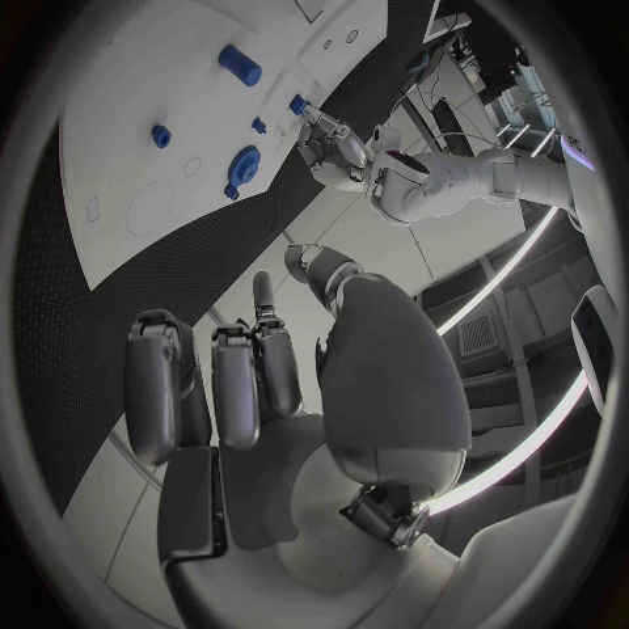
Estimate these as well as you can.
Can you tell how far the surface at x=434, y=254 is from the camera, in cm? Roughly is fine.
103 centimeters
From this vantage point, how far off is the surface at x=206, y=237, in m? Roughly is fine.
0.30 meters
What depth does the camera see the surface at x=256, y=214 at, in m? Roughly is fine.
0.44 meters
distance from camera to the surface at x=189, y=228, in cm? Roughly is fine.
23 centimeters
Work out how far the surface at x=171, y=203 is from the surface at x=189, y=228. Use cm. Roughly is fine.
8 centimeters
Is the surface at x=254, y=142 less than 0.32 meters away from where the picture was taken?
yes
